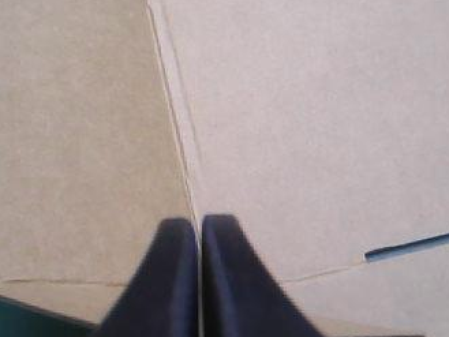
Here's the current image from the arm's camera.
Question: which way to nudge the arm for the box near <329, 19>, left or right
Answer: right

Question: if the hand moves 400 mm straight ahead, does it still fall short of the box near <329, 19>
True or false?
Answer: false

